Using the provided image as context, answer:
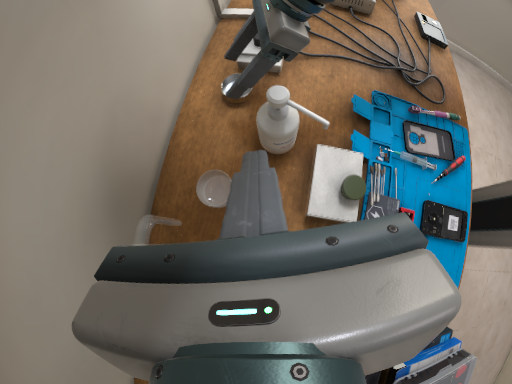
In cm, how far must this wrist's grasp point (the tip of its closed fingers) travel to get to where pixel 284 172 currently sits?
19.3

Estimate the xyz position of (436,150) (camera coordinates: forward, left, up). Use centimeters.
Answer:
(36.7, -39.3, 9.0)

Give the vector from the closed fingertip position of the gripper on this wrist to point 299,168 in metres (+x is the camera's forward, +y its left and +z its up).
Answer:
(0.185, -0.077, 0.015)

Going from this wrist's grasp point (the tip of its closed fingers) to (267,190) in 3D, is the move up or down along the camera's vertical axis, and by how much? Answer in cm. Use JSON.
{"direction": "down", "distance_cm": 2.6}

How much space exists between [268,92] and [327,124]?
0.08m

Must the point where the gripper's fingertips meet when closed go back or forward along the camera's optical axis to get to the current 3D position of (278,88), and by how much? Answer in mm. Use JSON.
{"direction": "forward", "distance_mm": 49}

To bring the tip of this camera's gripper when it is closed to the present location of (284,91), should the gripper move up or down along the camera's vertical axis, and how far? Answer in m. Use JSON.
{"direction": "up", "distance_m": 0.097}

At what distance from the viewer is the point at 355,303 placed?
4.8 centimetres

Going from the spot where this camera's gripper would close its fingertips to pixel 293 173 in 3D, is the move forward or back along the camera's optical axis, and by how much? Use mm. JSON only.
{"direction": "forward", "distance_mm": 185}

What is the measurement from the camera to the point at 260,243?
0.08 metres

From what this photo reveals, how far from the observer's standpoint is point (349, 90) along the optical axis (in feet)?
1.33

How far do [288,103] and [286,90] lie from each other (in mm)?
17

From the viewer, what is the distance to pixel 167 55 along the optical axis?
1.108ft

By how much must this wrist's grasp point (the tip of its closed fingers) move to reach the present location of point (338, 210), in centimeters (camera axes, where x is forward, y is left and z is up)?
(13.3, -13.2, -5.7)

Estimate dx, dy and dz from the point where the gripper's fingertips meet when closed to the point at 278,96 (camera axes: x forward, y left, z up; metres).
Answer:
(0.047, -0.027, 0.089)

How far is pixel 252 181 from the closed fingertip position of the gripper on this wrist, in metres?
0.06

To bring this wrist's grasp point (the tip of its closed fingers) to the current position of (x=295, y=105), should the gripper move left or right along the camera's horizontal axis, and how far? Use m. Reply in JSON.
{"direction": "right", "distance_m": 0.048}

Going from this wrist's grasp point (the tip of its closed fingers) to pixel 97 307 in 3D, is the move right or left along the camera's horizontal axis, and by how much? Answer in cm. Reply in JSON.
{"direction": "left", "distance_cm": 5.4}

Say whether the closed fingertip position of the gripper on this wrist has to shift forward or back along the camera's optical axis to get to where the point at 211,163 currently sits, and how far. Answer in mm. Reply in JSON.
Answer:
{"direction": "forward", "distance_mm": 200}
